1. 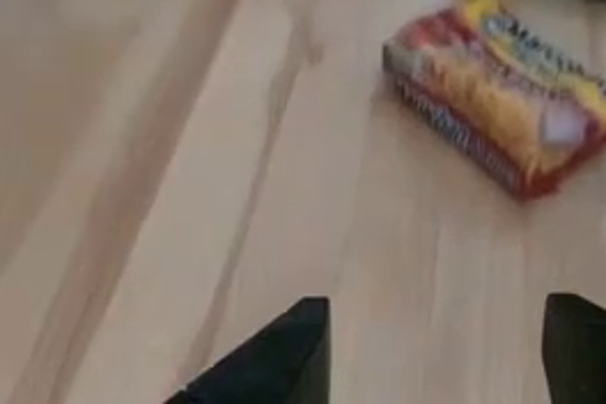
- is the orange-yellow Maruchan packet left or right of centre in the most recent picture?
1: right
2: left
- 1
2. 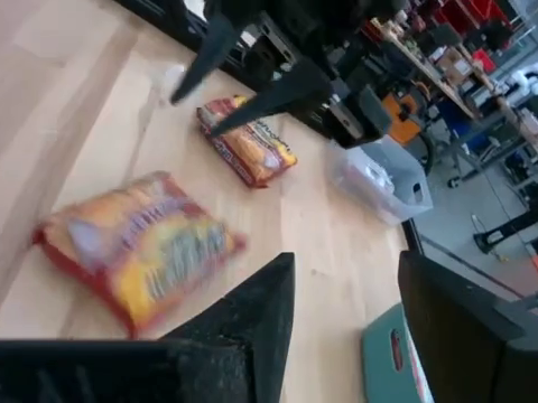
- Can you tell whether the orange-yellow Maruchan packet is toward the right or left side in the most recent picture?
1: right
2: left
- 2
